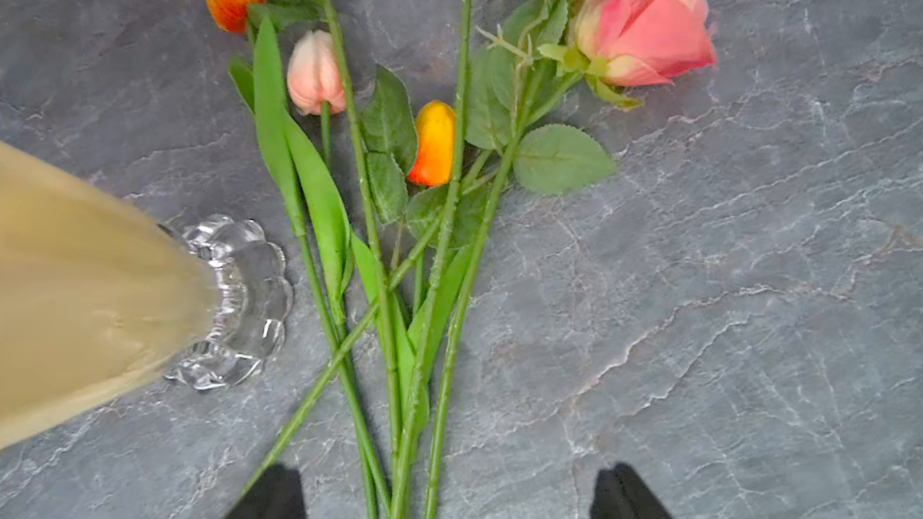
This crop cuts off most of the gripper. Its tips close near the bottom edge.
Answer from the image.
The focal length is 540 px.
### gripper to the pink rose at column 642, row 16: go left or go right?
Right

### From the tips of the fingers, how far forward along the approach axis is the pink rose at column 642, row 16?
~17.9 cm

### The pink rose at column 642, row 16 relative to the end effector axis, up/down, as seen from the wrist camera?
4.8 cm up

